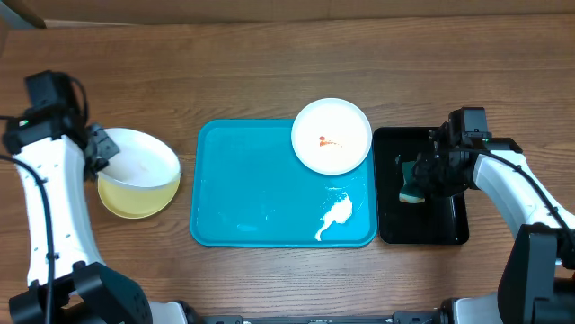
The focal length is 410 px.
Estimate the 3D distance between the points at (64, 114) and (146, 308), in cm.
25.9
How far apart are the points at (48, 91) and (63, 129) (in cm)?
11.1
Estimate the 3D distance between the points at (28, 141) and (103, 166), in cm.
21.5
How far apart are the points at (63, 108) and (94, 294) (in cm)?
24.7
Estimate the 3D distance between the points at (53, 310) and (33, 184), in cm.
14.0
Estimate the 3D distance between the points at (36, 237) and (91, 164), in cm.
23.8
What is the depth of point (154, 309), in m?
0.583
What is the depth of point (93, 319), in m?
0.440
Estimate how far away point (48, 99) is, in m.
0.565
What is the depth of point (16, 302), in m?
0.395
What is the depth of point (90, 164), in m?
0.649
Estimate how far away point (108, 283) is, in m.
0.408
